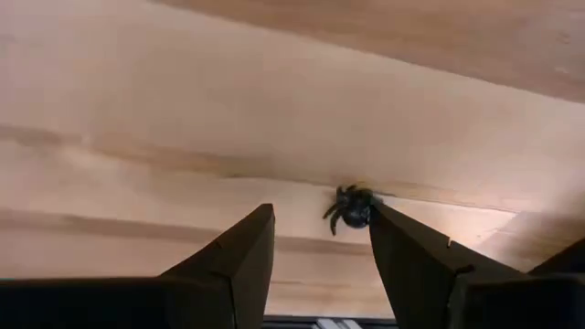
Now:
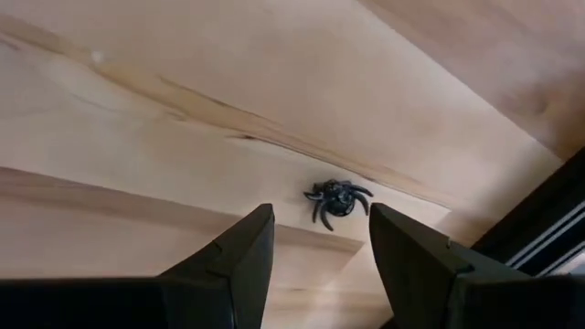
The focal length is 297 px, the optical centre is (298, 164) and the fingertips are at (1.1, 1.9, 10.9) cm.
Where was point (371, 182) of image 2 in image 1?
[389, 197]
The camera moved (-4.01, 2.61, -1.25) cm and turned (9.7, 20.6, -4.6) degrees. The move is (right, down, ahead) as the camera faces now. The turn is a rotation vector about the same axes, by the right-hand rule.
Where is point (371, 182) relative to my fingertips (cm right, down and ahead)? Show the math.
In image 1: (389, 197)
Lens distortion: small
Corrected for the turn = (389, 197) rotated by (-9.7, -20.6, 4.6) degrees = (276, 250)
Shift in x = 276 - 371 = -95 px
Pixels from centre = 276 - 298 = -22 px
Depth = (focal length * move right - pixels from centre * move ahead) / shift = (297 * (-4.01) - (-22) * (-1.25)) / (-95) = (-1190.97 - 27.5) / (-95) = -1218.47 / (-95) = 12.8 cm
Right of the camera = (x - centre x) * depth / focal length = (371 - 298) * 12.8 / 297 = 3.1 cm
Down from the camera = (y - centre y) * depth / focal length = (182 - 164) * 12.8 / 297 = 0.8 cm
Offset = (right, down, depth) - fingertips = (3.1, 0.8, 12.8) - (1.1, 1.9, 10.9) = (2.0, -1.1, 1.9) cm
Between the fingers? no
